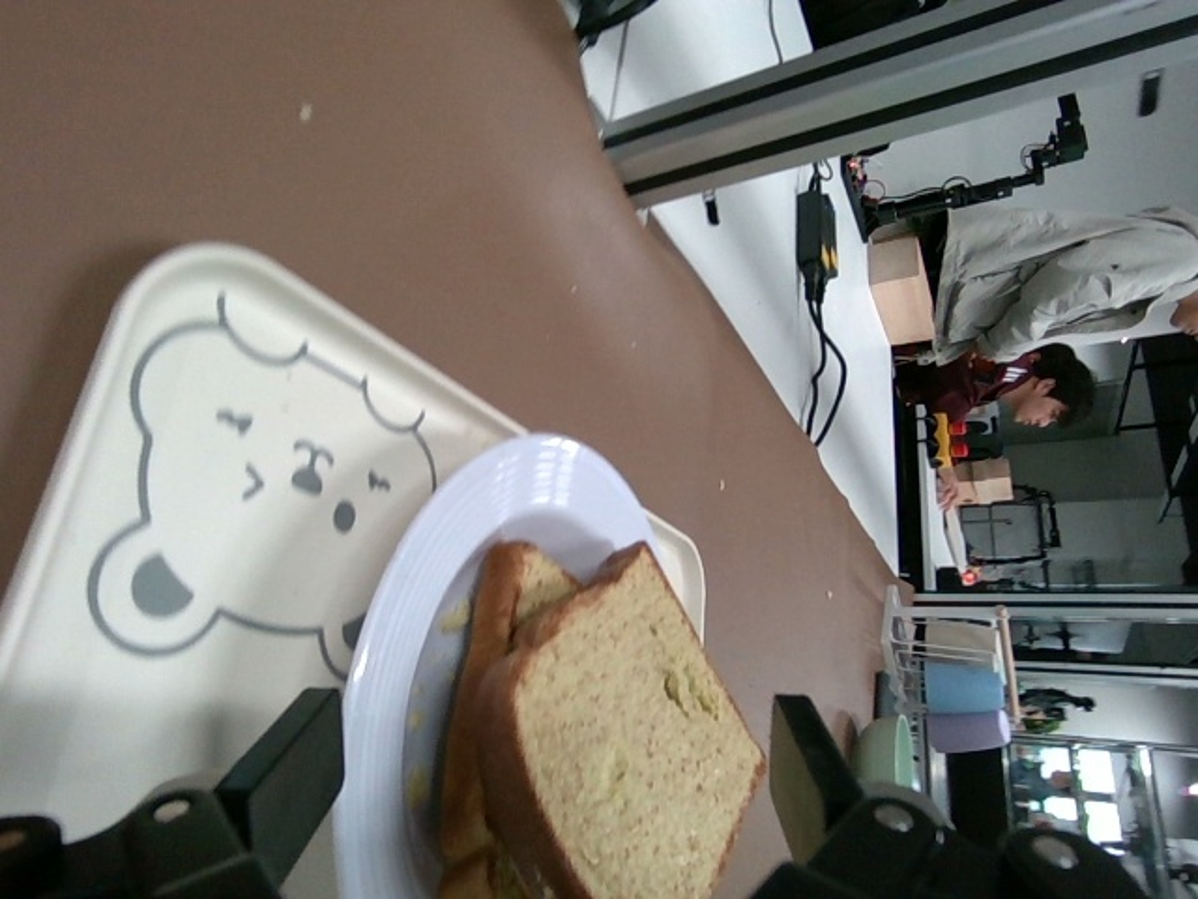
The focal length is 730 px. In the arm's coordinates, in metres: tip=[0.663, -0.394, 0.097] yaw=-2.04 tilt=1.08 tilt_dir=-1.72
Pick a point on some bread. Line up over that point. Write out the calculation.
Bread: at (622, 763)
Spot straight below the gripper: (272, 706)
Gap right in the image ≈ 0.081 m
Gap up in the image ≈ -0.025 m
Image right, in the arm's axes = (cos(yaw), sin(yaw)) = (cos(-2.04), sin(-2.04)) = (-0.452, -0.892)
Image up, in the arm's axes = (-sin(yaw), cos(yaw)) = (0.892, -0.452)
Move = gap right × image right + gap up × image up = 0.081 × (-0.452, -0.892) + (-0.025) × (0.892, -0.452) = (-0.059, -0.061) m
New position = tip + move = (0.663, -0.394) + (-0.059, -0.061) = (0.604, -0.455) m
Length of the move = √((-0.059)² + (-0.061)²) = 0.085 m
Lined up before the move (within 0.02 m)? 0.085 ≥ 0.02, so no
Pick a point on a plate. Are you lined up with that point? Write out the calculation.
Plate: at (543, 487)
Spot straight below the gripper: (272, 706)
Gap right in the image ≈ 0.095 m
Gap up in the image ≈ 0.074 m
Image right, in the arm's axes = (cos(yaw), sin(yaw)) = (cos(-2.04), sin(-2.04)) = (-0.452, -0.892)
Image up, in the arm's axes = (-sin(yaw), cos(yaw)) = (0.892, -0.452)
Move = gap right × image right + gap up × image up = 0.095 × (-0.452, -0.892) + 0.074 × (0.892, -0.452) = (0.023, -0.118) m
New position = tip + move = (0.663, -0.394) + (0.023, -0.118) = (0.686, -0.512) m
Length of the move = √(0.023² + (-0.118)²) = 0.120 m
Lined up (within 0.02 m)? 0.120 ≥ 0.02, so no
